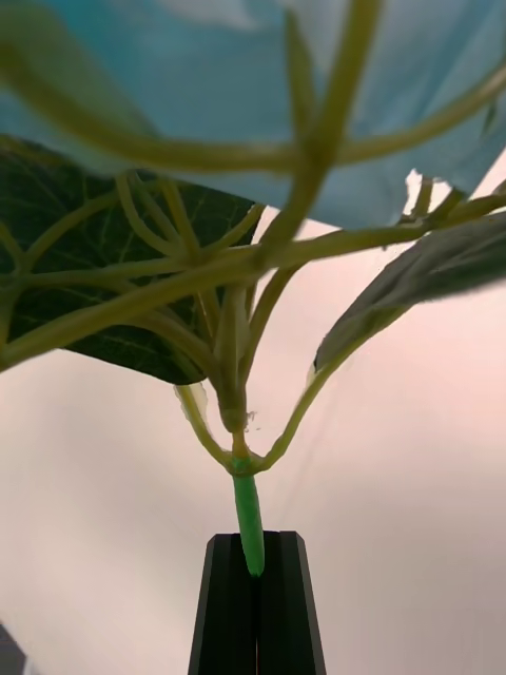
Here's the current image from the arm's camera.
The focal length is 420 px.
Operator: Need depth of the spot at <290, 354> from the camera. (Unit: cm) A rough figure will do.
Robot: About 33 centimetres.
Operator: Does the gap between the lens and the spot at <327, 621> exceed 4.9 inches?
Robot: Yes.
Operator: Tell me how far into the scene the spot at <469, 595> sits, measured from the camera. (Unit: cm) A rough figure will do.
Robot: About 25 centimetres.
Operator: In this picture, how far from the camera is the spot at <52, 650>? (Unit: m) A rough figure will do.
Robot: About 0.39 metres.
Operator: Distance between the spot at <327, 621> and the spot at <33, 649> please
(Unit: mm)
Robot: About 310 millimetres.
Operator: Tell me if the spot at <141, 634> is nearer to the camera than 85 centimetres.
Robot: Yes.
